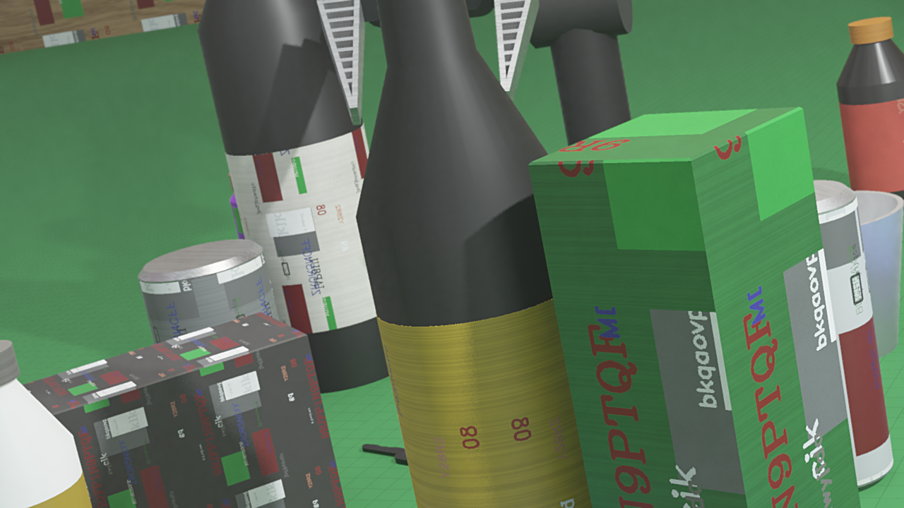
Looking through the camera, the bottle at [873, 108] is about 1152 mm away.
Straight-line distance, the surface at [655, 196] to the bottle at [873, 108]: 708 mm.
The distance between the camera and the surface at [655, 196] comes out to 490 mm.
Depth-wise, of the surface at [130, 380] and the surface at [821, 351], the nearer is the surface at [821, 351].
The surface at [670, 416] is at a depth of 513 mm.
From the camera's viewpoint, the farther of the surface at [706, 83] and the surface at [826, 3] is the surface at [826, 3].
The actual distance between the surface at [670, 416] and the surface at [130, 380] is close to 325 mm.
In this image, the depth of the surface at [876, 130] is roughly 1155 mm.
